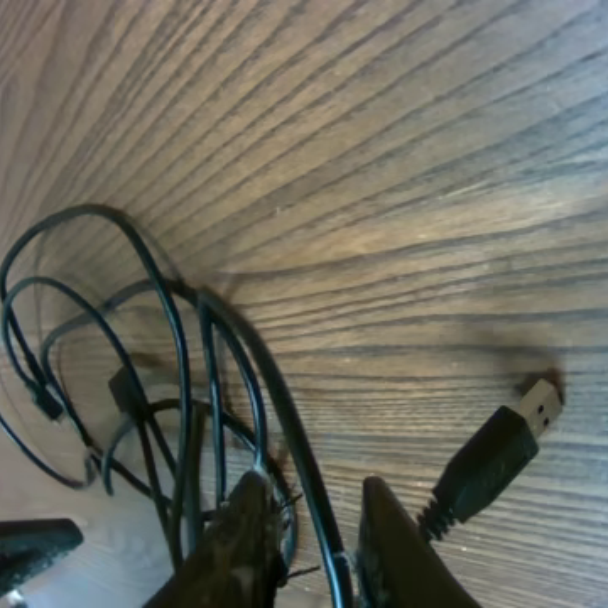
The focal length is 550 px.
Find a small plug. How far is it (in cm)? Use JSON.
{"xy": [497, 453], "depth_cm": 13.1}
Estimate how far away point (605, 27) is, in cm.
10.9
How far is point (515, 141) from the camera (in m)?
0.13
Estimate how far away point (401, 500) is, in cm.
19.9
